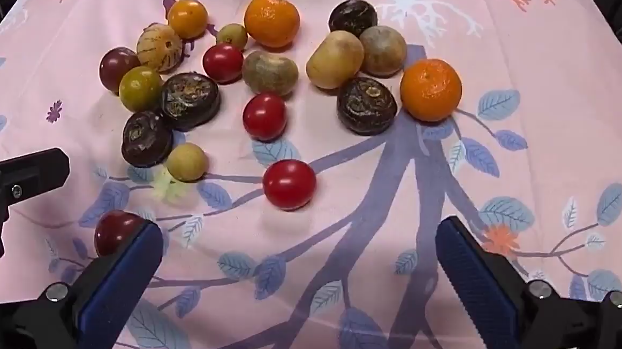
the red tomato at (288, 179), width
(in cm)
I'd estimate 3.2 cm.
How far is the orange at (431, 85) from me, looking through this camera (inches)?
I'd say 8.2 in.
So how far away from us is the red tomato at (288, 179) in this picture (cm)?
19.2 cm.
